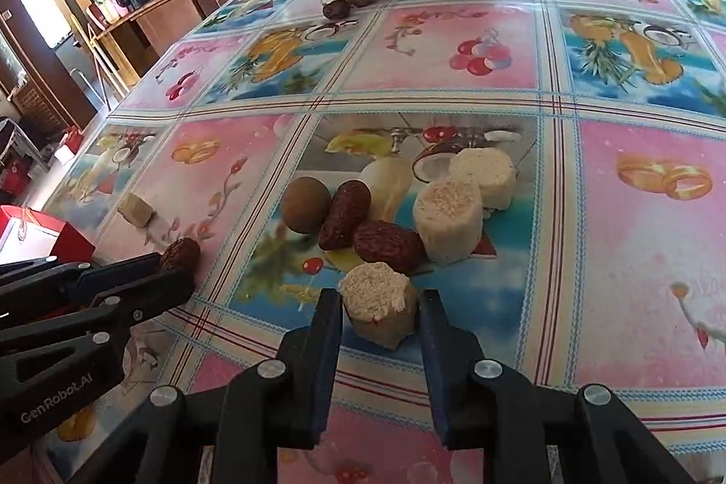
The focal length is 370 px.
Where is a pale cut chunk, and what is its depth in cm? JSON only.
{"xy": [379, 301], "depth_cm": 11.2}
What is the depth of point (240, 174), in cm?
19.8
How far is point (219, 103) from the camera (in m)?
0.26
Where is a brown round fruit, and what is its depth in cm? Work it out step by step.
Location: (305, 205)
Endpoints: (292, 230), (317, 179)
Apparent size = √((317 - 292)² + (230 - 179)²) = 57 px
Real size ≈ 2.4 cm
Distance from the camera = focal length × real size / apparent size = 370 × 2.4 / 57 = 15.6 cm
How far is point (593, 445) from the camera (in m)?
0.05
